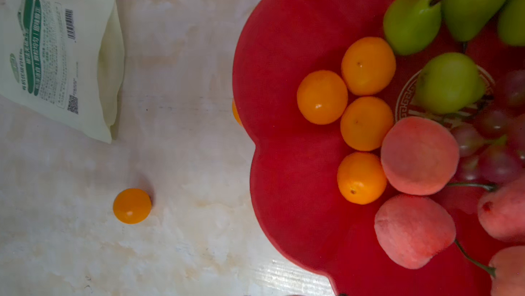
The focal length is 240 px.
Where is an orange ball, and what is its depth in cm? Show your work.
Location: (131, 203)
Opposite edges: (132, 188), (132, 223)
Size in the image = 223 - 188 = 35 px
Real size ≈ 3.2 cm
Distance = focal length * real size / size in the image = 240 * 3.2 / 35 = 21.9 cm
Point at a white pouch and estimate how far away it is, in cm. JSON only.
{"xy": [54, 63], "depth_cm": 26.0}
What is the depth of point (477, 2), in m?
0.124
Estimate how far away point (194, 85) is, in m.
0.219
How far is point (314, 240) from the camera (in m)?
0.155
